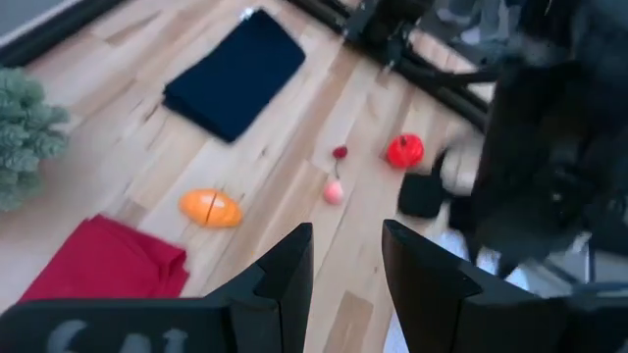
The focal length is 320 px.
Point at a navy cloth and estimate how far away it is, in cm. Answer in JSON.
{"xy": [236, 73], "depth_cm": 49.2}
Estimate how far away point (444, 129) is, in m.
0.646
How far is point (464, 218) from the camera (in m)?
0.288
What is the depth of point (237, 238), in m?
0.404
